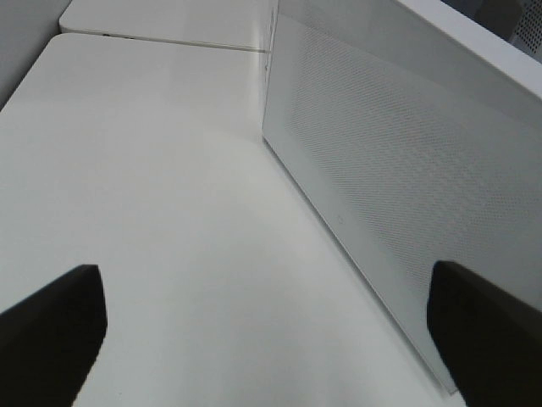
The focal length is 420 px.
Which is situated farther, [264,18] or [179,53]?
[264,18]

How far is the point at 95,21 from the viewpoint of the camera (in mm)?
680

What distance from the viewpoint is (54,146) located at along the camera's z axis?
49.3 cm

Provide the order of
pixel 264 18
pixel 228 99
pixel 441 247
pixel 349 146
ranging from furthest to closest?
pixel 264 18 > pixel 228 99 > pixel 349 146 > pixel 441 247

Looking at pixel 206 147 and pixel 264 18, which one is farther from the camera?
pixel 264 18

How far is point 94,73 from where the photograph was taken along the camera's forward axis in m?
0.593

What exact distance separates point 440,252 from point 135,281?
0.869ft

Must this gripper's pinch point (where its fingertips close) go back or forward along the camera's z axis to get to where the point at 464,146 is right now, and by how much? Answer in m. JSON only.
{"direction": "forward", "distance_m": 0.122}

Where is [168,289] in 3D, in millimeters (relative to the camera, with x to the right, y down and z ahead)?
(-93, 96, 387)

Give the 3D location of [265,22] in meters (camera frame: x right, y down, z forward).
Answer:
(-0.007, -0.283, 0.733)

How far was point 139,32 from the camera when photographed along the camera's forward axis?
672 millimetres

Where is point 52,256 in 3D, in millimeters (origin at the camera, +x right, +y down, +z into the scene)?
(-206, 67, 399)

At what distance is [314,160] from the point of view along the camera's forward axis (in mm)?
415

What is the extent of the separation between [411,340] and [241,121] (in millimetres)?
332

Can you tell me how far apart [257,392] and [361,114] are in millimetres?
235

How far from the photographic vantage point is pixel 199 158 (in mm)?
502

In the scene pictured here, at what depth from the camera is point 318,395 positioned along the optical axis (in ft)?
1.110

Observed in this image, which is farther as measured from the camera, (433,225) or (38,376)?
(433,225)

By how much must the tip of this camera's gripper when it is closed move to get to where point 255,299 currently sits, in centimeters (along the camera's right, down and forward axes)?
(-1.3, 7.5, 26.8)

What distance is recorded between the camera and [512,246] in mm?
231

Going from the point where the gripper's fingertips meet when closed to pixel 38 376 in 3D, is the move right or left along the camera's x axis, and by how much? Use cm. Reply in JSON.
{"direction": "left", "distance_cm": 4.8}

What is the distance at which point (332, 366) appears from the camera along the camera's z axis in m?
0.354

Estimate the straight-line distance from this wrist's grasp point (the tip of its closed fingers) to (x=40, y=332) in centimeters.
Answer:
5.8

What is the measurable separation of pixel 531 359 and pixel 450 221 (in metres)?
0.202

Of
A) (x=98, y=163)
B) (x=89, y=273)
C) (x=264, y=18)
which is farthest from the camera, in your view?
(x=264, y=18)

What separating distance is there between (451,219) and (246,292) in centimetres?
20.2

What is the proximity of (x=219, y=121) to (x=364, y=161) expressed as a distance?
26.3 cm
